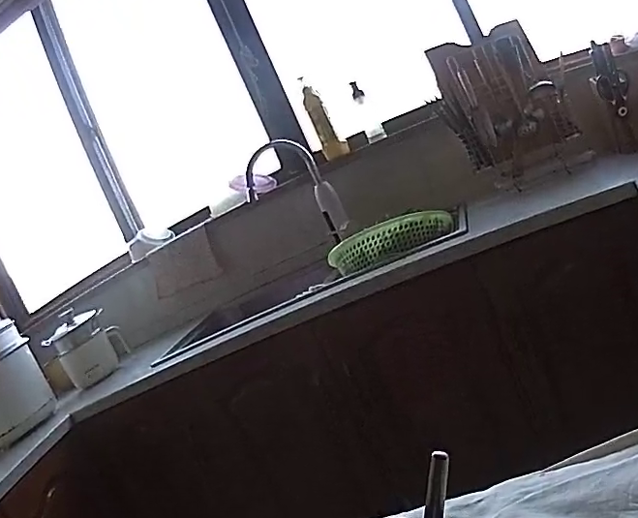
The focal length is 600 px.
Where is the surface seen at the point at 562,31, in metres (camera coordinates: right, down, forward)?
(0.698, -0.726, 1.624)

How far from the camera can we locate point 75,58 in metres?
2.005

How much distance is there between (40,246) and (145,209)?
20.12 inches

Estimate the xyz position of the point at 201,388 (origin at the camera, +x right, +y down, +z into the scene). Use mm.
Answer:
(-267, 281, 1303)

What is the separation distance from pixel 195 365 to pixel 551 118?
101.2cm

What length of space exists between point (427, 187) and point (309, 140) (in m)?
0.380

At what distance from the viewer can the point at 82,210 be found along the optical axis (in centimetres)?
211.0

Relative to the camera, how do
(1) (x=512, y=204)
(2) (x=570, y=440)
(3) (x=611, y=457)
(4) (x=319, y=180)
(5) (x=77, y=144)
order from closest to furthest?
1. (3) (x=611, y=457)
2. (2) (x=570, y=440)
3. (1) (x=512, y=204)
4. (4) (x=319, y=180)
5. (5) (x=77, y=144)

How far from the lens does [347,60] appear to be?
180.2 cm

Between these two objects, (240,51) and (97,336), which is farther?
(240,51)

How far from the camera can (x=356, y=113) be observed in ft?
5.663

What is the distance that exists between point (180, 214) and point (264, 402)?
966mm

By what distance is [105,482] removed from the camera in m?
1.406

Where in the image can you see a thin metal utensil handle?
(433, 503)

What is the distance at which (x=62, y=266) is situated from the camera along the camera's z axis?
2185mm

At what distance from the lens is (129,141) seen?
202.8 cm

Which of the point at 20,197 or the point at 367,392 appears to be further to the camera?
the point at 20,197

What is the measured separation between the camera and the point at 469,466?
1.207 meters
